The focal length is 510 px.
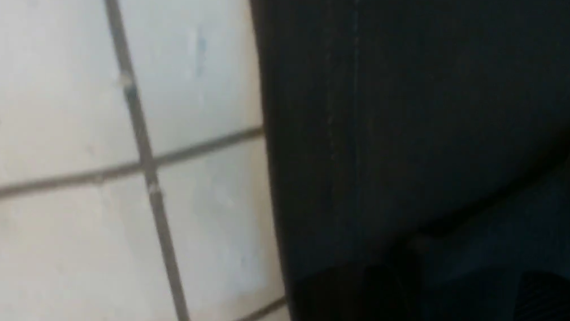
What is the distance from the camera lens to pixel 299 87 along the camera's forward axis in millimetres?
107

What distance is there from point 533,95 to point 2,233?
4.70 inches

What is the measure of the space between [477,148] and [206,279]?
0.070 meters

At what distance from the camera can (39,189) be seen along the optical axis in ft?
0.326

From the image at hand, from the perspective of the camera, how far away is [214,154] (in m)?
0.108

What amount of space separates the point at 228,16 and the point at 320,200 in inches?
1.71

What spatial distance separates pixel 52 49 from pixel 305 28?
1.90 inches

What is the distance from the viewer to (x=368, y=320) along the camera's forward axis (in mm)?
93

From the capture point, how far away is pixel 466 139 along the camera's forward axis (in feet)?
0.393

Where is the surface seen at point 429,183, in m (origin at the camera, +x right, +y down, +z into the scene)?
(0.033, 0.005, 0.119)

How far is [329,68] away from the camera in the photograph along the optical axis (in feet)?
0.353

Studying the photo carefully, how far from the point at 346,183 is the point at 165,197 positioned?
0.130 feet

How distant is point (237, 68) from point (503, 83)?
0.202 feet

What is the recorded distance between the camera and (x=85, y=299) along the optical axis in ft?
0.354

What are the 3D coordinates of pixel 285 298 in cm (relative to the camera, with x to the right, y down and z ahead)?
(0.0, 3.3, 12.2)

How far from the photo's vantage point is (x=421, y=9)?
0.110m

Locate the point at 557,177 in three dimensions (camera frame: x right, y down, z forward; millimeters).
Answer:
(66, 4, 125)

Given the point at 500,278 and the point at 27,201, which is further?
the point at 500,278

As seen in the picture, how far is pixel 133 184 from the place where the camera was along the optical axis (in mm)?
104

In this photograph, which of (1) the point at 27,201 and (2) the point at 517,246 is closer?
(1) the point at 27,201
